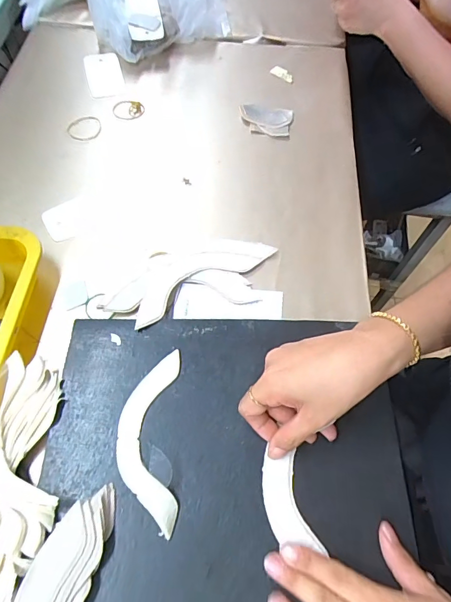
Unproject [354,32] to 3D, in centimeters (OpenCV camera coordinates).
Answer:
(19.0, -39.6, 57.6)

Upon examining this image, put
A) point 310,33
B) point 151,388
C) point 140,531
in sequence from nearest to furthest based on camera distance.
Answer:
point 140,531 < point 151,388 < point 310,33

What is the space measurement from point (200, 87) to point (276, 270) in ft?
1.093

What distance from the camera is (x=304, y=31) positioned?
652 millimetres

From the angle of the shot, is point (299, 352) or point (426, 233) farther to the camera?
point (426, 233)

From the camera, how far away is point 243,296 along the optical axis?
42.9 cm

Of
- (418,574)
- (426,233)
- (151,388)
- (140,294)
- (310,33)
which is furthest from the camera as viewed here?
(426,233)

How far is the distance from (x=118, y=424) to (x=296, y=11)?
2.300 feet

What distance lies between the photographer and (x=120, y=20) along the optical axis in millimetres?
577

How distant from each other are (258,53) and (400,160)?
0.976ft

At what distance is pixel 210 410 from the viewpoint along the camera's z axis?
351 millimetres

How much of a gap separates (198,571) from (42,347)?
250 millimetres

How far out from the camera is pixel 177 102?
0.563 meters

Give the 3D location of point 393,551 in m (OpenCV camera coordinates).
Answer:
(0.123, 0.183, 0.286)

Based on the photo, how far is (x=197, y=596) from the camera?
0.285 meters

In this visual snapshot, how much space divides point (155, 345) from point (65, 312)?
0.369 ft

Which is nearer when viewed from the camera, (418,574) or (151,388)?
(418,574)

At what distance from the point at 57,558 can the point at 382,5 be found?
0.718 m

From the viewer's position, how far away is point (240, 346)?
38.1cm

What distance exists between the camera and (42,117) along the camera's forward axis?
0.556 m

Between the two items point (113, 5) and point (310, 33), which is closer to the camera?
point (113, 5)

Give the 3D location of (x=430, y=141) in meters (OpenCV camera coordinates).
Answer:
(0.345, -0.268, 0.656)

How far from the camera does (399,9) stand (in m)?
0.533
